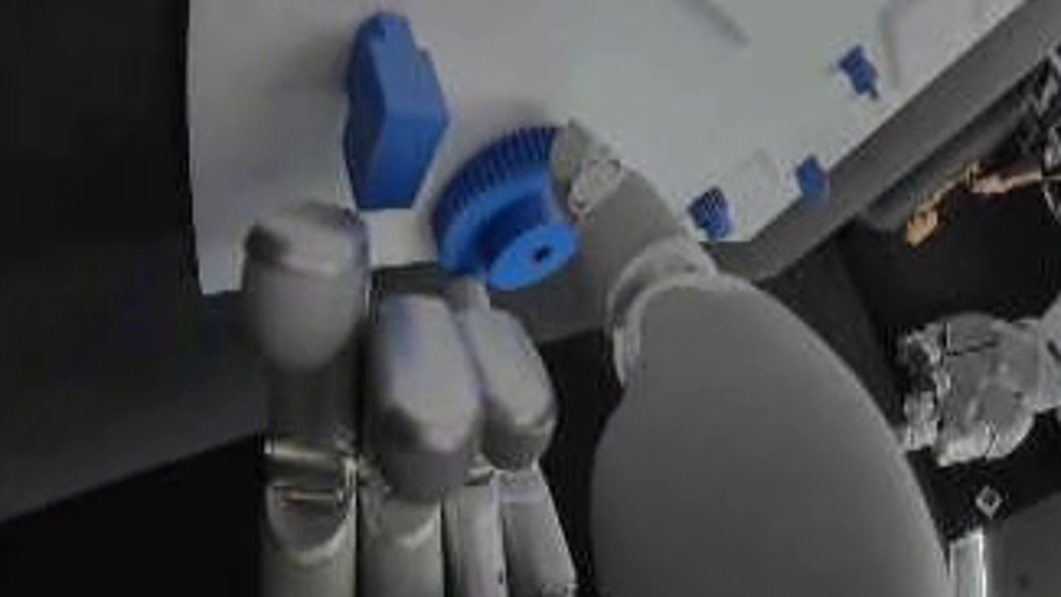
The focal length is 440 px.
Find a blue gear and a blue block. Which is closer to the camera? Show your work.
Blue gear: at (497, 216), depth ≈ 12.9 cm
Blue block: at (396, 125), depth ≈ 6.6 cm
Comparison: 6.6 < 12.9
Closer to the camera: blue block
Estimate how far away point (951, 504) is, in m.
2.174
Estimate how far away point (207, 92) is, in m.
0.063
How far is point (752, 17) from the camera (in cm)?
12.1
